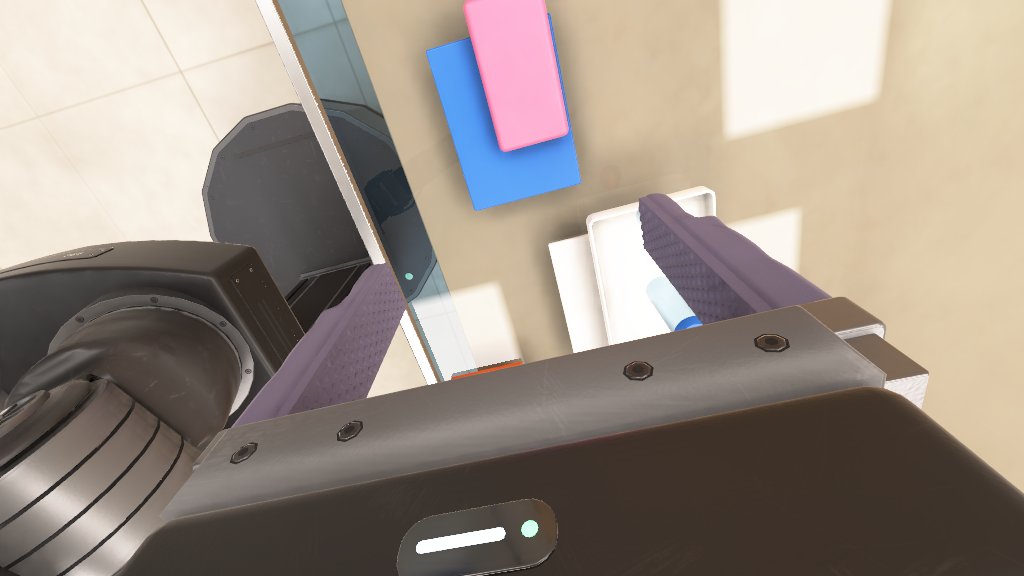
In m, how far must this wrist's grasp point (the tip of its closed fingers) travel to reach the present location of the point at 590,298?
0.345

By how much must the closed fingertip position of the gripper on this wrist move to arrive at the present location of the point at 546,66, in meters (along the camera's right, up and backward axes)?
(0.030, 0.186, -0.194)

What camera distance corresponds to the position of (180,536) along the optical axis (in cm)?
6.1

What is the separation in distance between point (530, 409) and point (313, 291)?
1.057 meters

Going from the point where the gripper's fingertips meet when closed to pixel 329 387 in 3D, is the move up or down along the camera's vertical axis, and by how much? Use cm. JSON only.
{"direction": "down", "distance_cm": 4.3}

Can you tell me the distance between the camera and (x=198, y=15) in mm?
1072

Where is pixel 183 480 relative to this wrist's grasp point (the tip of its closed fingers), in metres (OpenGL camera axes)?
(-0.225, -0.146, -0.100)

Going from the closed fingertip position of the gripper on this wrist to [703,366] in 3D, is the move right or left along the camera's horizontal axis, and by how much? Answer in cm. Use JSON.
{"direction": "right", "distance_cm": 2.8}

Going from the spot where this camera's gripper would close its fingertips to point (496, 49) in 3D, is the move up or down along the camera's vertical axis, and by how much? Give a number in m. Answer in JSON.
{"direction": "up", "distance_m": 0.198}

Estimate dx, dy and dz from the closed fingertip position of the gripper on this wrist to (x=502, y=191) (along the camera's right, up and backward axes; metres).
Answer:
(-0.012, 0.090, -0.266)

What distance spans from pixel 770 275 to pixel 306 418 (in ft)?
0.348

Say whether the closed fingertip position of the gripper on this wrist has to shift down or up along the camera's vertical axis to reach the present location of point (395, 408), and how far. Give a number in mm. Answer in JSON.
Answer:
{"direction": "down", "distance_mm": 36}

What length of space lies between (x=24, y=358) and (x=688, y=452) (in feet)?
2.096

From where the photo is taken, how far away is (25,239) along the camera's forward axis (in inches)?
52.26

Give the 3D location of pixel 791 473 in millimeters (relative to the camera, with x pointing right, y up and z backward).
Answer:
(31, -20, -46)

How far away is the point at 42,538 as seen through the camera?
22.9cm

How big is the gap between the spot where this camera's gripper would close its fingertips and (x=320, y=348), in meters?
0.089

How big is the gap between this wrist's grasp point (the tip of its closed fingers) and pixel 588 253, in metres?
0.317

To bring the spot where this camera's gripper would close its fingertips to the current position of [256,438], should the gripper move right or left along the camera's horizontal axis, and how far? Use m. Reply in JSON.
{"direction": "left", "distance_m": 0.049}

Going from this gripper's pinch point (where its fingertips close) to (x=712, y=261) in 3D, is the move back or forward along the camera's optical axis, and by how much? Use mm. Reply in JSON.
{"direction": "back", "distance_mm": 72}
